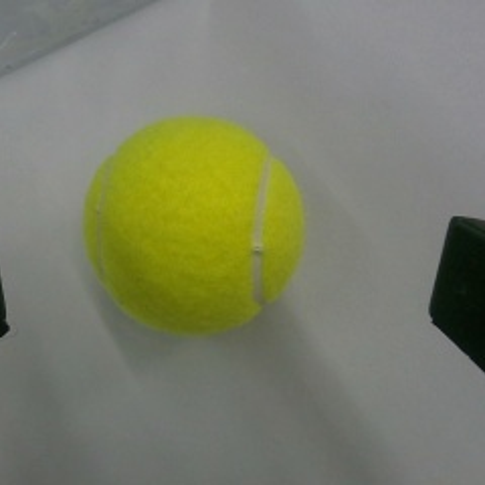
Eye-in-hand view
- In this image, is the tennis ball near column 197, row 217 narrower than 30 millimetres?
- No.
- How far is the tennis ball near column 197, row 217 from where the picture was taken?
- 108 millimetres.
